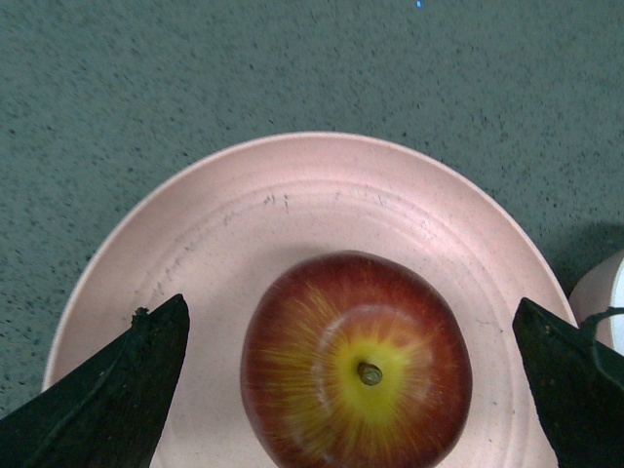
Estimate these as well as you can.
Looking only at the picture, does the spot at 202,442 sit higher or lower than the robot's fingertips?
lower

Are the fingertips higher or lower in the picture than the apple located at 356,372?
higher

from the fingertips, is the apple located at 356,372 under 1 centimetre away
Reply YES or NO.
NO

